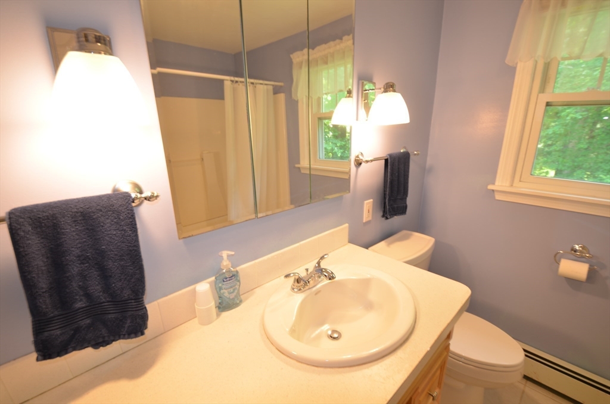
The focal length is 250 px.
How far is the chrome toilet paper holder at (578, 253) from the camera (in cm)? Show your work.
Edges: (554, 255), (597, 268)
True span ≈ 22.7 cm
Span in pixels = sqrt((597 - 554)^2 + (268 - 255)^2) = 45 px
Depth = focal length * true span / span in pixels = 250 * 22.7 / 45 = 126.1 cm
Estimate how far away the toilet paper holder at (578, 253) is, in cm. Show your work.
Edges: (554, 261), (597, 267)
True span ≈ 21.7 cm
Span in pixels = sqrt((597 - 554)^2 + (267 - 261)^2) = 43 px
Depth = focal length * true span / span in pixels = 250 * 21.7 / 43 = 126.2 cm
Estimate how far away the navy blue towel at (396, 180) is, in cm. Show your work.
Edges: (397, 151), (394, 217)
True span ≈ 36.1 cm
Span in pixels = sqrt((397 - 394)^2 + (217 - 151)^2) = 66 px
Depth = focal length * true span / span in pixels = 250 * 36.1 / 66 = 136.7 cm
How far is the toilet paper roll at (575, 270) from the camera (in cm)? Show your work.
Edges: (558, 266), (588, 273)
True span ≈ 15.4 cm
Span in pixels = sqrt((588 - 558)^2 + (273 - 266)^2) = 31 px
Depth = focal length * true span / span in pixels = 250 * 15.4 / 31 = 124.2 cm
